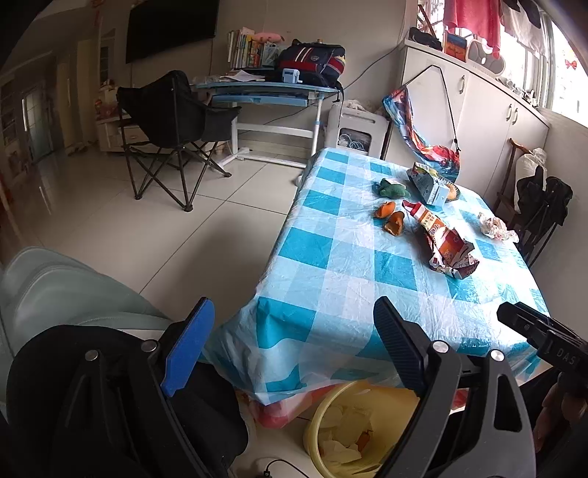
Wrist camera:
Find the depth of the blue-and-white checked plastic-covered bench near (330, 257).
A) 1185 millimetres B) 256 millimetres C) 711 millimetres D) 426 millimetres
B)
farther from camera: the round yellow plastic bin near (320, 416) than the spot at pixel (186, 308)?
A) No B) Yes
A)
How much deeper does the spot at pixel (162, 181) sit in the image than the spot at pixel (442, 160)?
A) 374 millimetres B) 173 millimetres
B)
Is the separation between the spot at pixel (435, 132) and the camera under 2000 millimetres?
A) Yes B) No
A)
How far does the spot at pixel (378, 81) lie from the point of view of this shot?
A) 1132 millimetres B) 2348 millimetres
A)
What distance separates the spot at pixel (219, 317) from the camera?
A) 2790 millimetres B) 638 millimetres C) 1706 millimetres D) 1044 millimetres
B)
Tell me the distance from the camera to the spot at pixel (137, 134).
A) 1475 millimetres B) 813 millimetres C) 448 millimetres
A)
